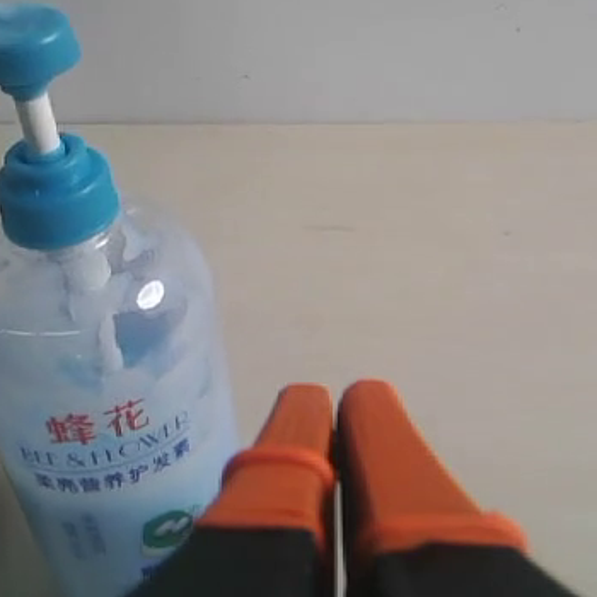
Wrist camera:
The left/right displacement of the bottle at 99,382 relative to the tool tip is 0.070 m to the left.
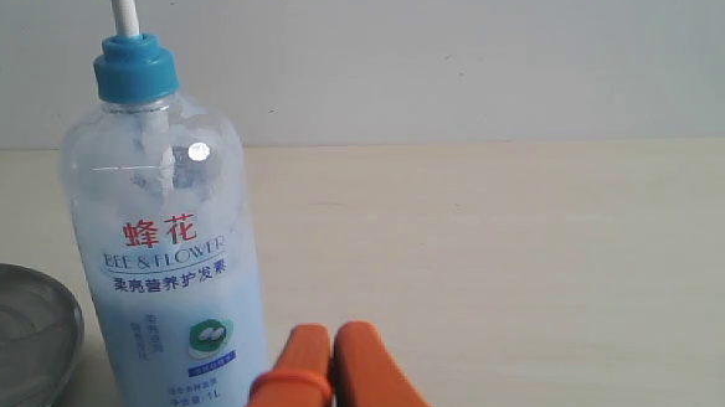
The left/right displacement of the blue bottle at 166,284 relative to the tool tip is 0.074 m to the left.
